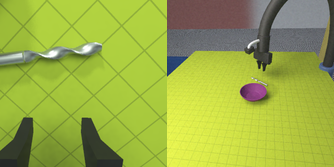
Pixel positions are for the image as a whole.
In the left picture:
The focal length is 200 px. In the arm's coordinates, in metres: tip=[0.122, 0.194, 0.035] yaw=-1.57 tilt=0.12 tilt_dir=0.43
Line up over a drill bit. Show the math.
Drill bit: at (29, 56)
Spot straight below the gripper: (60, 96)
Offset right in the image ≈ -0.026 m
Offset up in the image ≈ 0.038 m
Image right, in the arm's axes = (cos(yaw), sin(yaw)) = (cos(-1.57), sin(-1.57)) = (0.001, -1.000)
Image up, in the arm's axes = (-sin(yaw), cos(yaw)) = (1.000, 0.001)
Move = offset right · image right + offset up · image up = -0.026 · (0.001, -1.000) + 0.038 · (1.000, 0.001) = (0.038, 0.026) m
Goal = tip + move = (0.122, 0.194) + (0.038, 0.026) = (0.160, 0.220) m
Length of the move = √(0.038² + 0.026²) = 0.046 m
Lined up before the move (within 0.02 m)? 0.046 ≥ 0.02, so no
